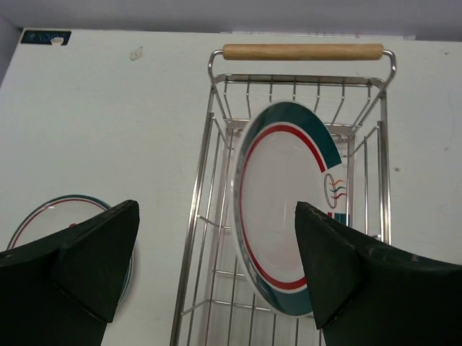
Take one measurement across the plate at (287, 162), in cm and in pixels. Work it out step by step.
Actual size ≈ 18.8 cm
Opposite edges: (285, 314), (291, 101)
Apparent size = √((291 − 285)² + (314 − 101)²) = 213 px
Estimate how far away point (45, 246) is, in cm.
8.5
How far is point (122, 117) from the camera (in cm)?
48.1
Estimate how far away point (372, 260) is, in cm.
7.2
